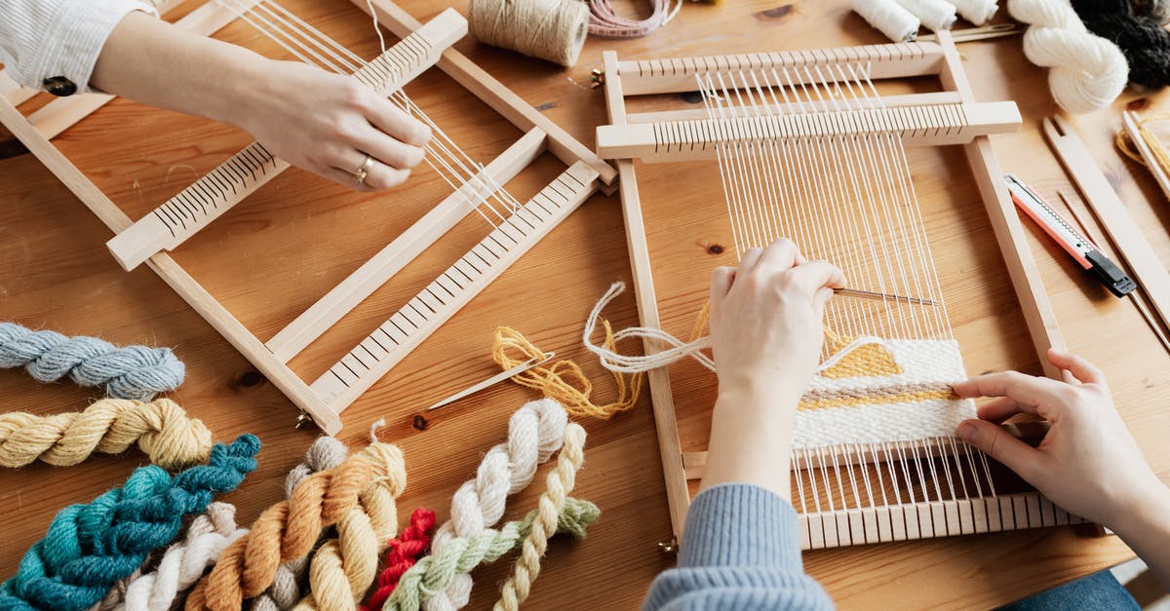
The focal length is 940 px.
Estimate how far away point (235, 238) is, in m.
0.751
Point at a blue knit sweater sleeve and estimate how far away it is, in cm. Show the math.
Position in the image: (738, 556)
Edges: (654, 580), (799, 547)
Size in the image = sqrt((799 - 654)**2 + (580 - 547)**2) = 149 px
Real size ~ 8.6 cm
Depth = focal length * real size / size in the image = 940 * 8.6 / 149 = 54.3 cm
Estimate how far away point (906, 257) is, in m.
0.751
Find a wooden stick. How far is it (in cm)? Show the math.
Position in the image: (404, 249)
Edges: (275, 355), (544, 134)
Size in the image = sqrt((544 - 275)**2 + (355 - 134)**2) = 348 px
Real size ~ 26.7 cm
Depth = focal length * real size / size in the image = 940 * 26.7 / 348 = 72.1 cm
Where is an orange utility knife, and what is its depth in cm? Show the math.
Position in the image: (1070, 238)
Edges: (1004, 178), (1129, 292)
Size in the image = sqrt((1129 - 1004)**2 + (292 - 178)**2) = 169 px
Real size ~ 13.7 cm
Depth = focal length * real size / size in the image = 940 * 13.7 / 169 = 76.2 cm
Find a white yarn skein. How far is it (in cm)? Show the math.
Position in the image: (498, 486)
Edges: (423, 605), (550, 400)
Size in the image = sqrt((550 - 423)**2 + (605 - 400)**2) = 241 px
Real size ~ 16.4 cm
Depth = focal length * real size / size in the image = 940 * 16.4 / 241 = 64.0 cm
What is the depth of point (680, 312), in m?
0.728
